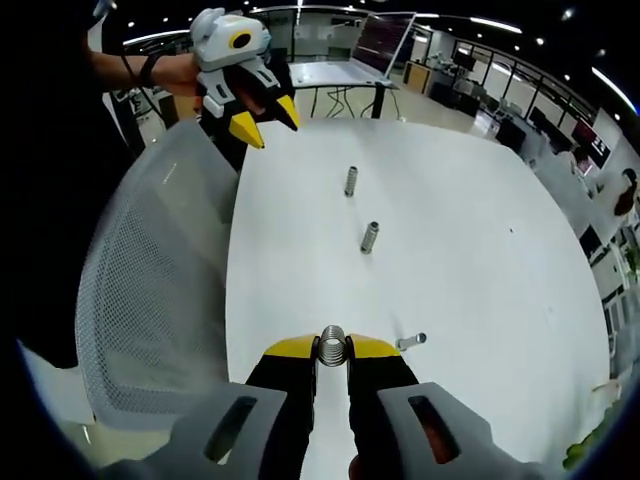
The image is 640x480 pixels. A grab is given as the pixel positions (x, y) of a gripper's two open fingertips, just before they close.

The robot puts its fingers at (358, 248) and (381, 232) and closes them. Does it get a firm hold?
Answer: Yes

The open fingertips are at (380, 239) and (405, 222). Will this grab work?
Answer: No

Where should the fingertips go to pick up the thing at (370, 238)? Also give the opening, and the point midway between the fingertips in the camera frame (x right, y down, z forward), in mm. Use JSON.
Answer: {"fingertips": [[353, 248], [383, 230]], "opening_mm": 57, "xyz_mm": [57, -7, 287]}

